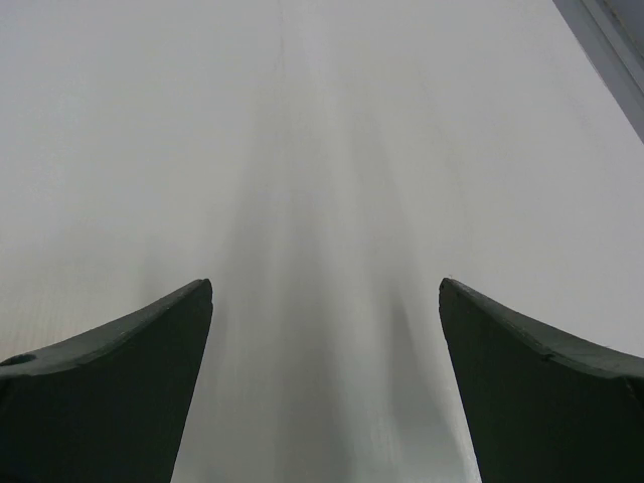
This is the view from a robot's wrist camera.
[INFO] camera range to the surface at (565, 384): 7 cm.
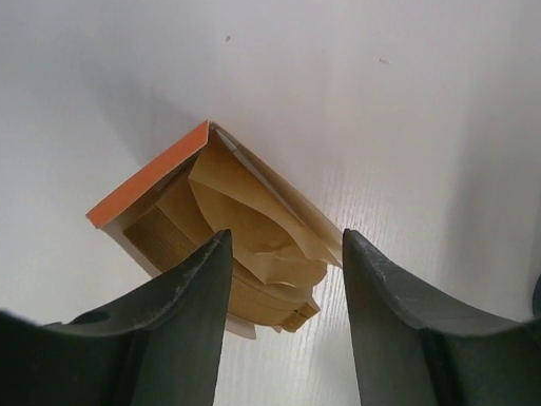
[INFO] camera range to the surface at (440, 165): 29 cm.
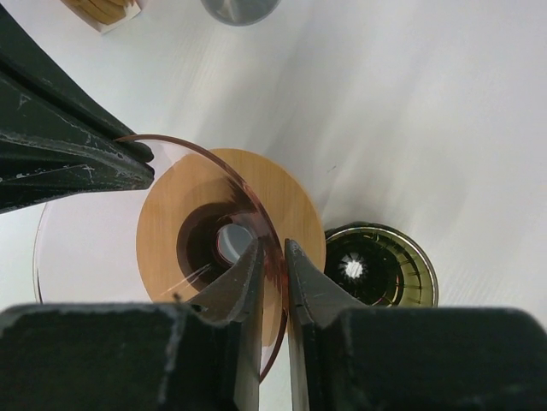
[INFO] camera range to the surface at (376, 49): 32 cm.
